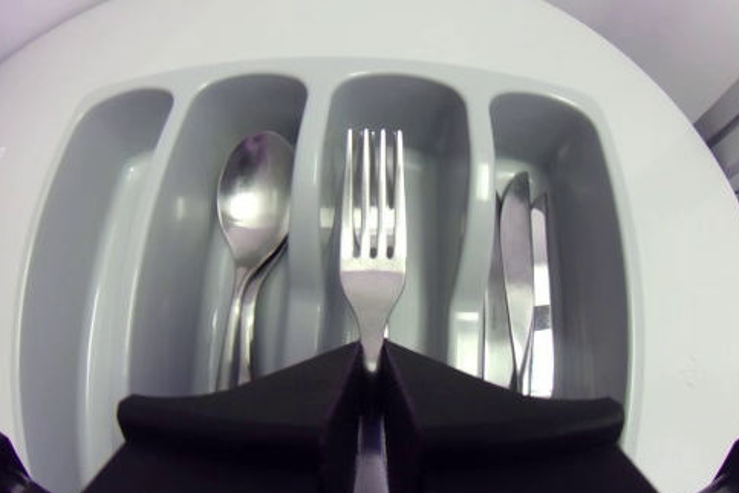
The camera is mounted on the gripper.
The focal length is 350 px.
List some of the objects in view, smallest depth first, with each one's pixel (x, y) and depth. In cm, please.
- silver spoon: [245, 365], 14.5 cm
- silver knife: [498, 359], 14.8 cm
- silver knife: [542, 345], 14.9 cm
- silver spoon: [254, 186], 15.2 cm
- silver knife: [516, 235], 16.7 cm

